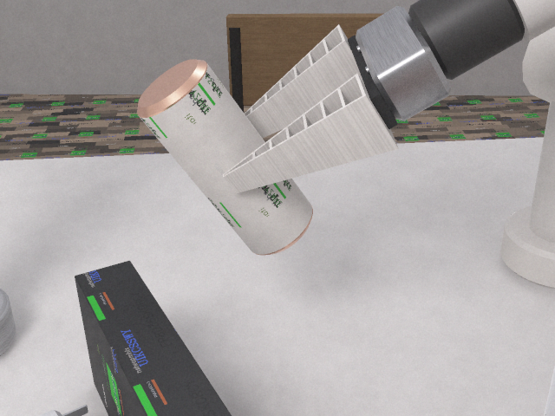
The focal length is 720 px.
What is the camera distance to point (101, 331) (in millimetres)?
430

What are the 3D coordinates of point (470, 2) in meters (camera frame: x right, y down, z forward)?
(0.108, -0.116, 0.403)

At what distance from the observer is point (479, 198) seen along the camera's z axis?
0.763 meters

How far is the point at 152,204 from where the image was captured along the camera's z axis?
2.501 ft

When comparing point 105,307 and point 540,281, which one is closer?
point 105,307

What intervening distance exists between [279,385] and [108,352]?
145 mm

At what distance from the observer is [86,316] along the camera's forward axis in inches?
18.59

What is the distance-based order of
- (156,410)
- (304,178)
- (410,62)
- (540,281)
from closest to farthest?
(156,410)
(410,62)
(540,281)
(304,178)

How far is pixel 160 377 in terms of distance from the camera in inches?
15.26

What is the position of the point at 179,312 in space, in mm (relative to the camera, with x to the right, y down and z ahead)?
(-82, 87, 596)

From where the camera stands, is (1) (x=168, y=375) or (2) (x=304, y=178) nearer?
(1) (x=168, y=375)

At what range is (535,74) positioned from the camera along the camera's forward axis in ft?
1.891

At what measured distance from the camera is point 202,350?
55.3 cm

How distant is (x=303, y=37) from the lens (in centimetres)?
177.6

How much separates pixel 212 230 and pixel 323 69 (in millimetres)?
284

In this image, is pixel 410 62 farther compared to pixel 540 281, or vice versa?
pixel 540 281

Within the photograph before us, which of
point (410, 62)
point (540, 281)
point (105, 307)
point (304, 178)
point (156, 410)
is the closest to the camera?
point (156, 410)

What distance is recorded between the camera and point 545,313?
0.587m

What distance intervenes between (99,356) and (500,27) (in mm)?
317

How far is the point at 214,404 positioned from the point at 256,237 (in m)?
0.135

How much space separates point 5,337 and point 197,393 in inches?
9.38

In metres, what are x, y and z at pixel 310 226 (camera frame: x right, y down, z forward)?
(0.033, 0.019, 0.716)

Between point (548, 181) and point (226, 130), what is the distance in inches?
12.03
